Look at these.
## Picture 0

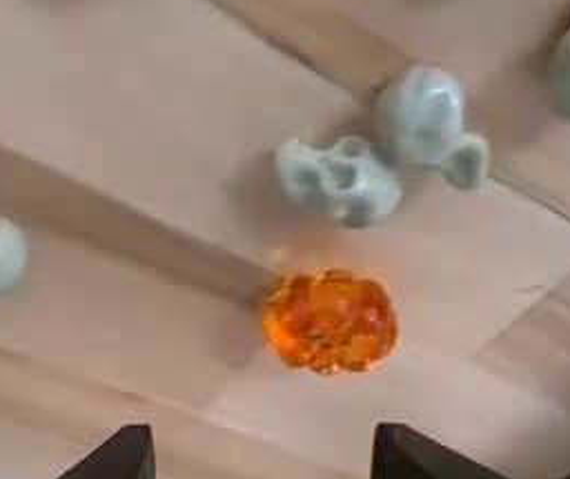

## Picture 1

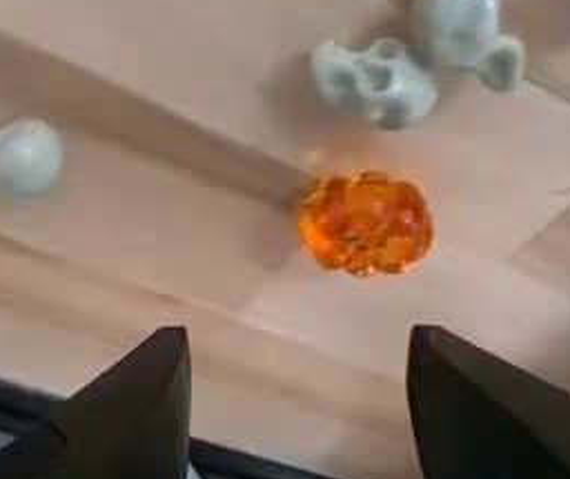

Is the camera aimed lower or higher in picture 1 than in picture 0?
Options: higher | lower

lower

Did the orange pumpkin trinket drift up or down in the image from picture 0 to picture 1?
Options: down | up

up

